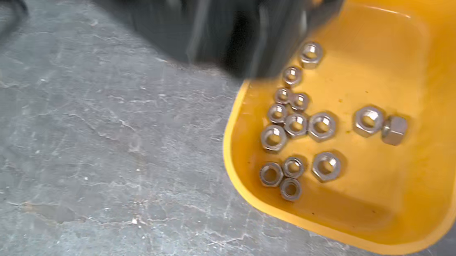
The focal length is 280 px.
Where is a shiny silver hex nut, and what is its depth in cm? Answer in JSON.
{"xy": [370, 116], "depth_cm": 26.2}
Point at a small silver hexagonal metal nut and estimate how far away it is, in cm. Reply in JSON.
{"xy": [395, 126], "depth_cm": 24.1}
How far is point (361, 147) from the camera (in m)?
0.260
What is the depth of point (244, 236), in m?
0.254
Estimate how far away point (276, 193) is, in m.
0.256
